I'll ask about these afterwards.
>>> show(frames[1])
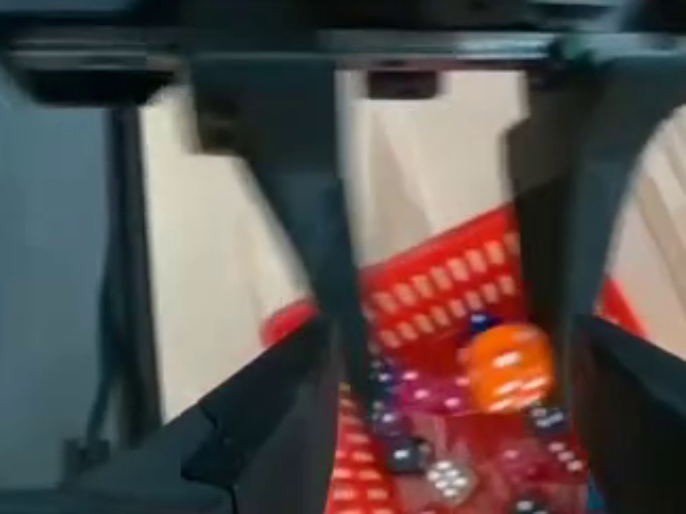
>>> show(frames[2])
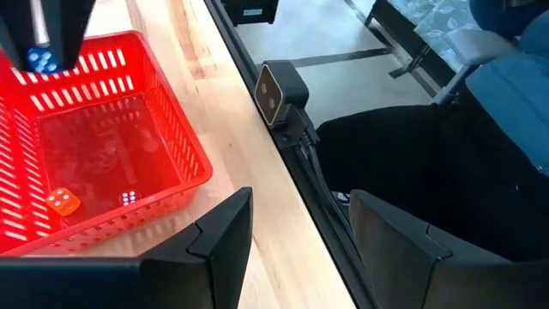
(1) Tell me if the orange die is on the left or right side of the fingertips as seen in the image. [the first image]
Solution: Right.
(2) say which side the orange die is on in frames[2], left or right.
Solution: Left.
